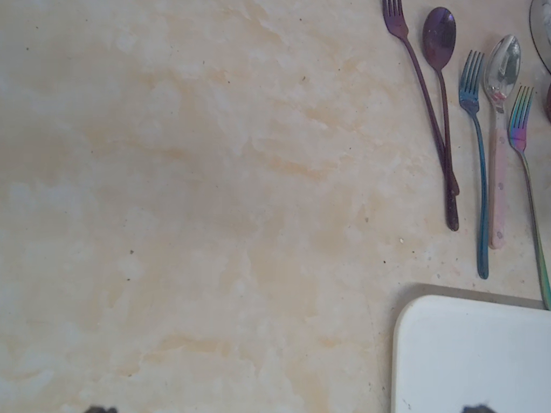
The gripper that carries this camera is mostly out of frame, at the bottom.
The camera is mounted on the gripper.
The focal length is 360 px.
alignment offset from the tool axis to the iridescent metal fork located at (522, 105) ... 26 cm right; 0 cm up
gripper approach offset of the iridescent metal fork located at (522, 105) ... 32 cm
